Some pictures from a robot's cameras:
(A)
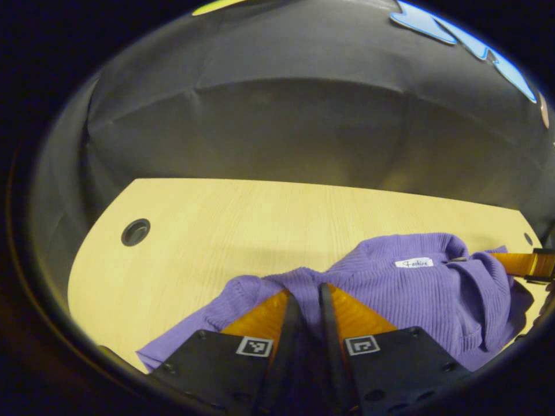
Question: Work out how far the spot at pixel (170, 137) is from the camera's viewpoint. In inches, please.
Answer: It's 11.6 inches away.

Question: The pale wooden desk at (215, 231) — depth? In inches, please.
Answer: It's about 8.6 inches away.

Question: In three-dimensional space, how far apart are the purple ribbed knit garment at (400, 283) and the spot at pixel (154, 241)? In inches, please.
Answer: Somewhere around 11.2 inches.

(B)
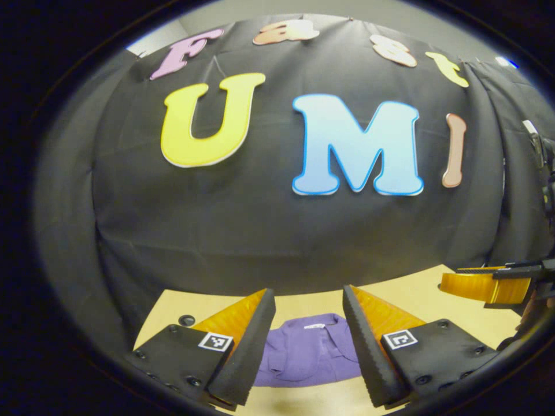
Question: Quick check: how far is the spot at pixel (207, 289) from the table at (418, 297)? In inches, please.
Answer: My estimate is 29.0 inches.

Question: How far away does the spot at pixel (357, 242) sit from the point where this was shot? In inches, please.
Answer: The camera is 20.0 inches from the spot at pixel (357, 242).

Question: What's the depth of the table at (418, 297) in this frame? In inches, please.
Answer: Around 16.6 inches.

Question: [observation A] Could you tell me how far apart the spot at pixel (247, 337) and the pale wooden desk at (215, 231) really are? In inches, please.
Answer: Just about 6.6 inches.

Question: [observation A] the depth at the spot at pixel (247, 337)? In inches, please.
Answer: 2.6 inches, roughly.

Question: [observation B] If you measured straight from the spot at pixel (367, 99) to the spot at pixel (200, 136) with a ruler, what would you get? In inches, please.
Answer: Roughly 21.0 inches.

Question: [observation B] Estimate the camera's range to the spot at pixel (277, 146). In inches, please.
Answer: Looks like 18.9 inches.

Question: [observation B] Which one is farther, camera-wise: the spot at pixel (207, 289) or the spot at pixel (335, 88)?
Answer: The spot at pixel (207, 289) sits farther back.

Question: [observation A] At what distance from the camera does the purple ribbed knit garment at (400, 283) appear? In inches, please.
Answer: The depth is 4.7 inches.

